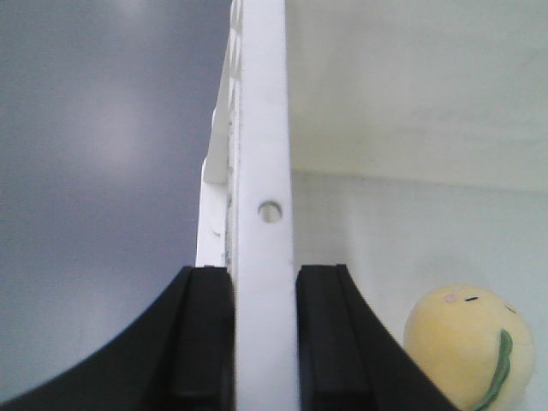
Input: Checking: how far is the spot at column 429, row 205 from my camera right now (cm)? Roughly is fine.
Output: Roughly 39 cm.
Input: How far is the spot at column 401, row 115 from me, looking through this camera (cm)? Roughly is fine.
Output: The depth is 30 cm.
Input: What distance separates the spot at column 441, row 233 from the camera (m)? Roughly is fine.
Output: 0.38 m from the camera.
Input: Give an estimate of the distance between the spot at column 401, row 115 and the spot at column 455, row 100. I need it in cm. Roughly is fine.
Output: Just about 4 cm.
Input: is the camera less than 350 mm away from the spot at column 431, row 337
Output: Yes
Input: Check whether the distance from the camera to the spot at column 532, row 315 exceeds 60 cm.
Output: No
